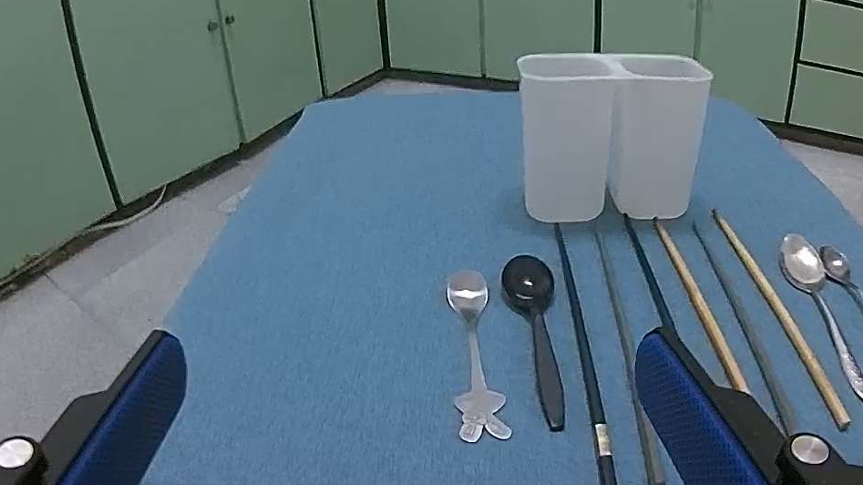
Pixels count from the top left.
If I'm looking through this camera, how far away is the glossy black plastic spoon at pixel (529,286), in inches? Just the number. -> 13.8
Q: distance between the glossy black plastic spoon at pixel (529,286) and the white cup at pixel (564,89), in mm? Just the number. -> 141
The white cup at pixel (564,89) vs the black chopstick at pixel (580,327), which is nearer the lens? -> black chopstick
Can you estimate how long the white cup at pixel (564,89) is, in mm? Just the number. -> 138
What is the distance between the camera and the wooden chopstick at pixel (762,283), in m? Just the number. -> 0.338
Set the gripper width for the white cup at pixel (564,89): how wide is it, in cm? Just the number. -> 6.7
